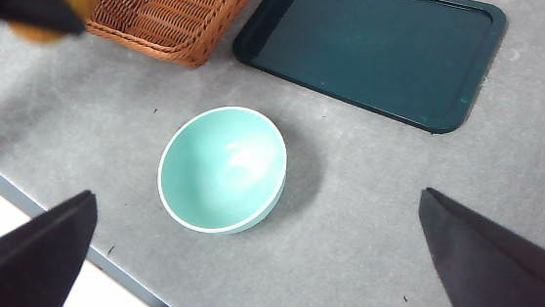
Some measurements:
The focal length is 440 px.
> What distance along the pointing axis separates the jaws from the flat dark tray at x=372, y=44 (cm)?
36.7
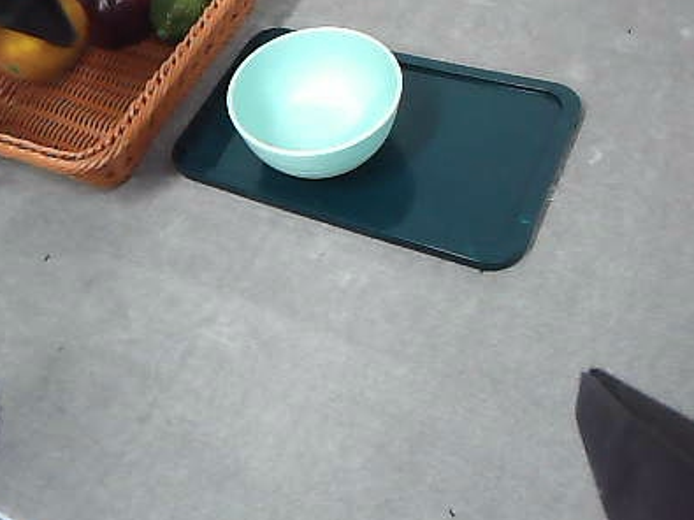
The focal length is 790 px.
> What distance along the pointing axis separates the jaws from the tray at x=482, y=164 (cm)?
41.2
